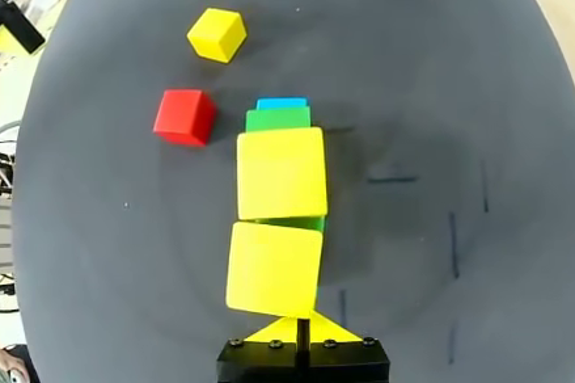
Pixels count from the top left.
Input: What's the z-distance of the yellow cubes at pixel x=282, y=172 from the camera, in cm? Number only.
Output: 9.1
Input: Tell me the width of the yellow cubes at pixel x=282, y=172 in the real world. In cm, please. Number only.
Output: 3.0
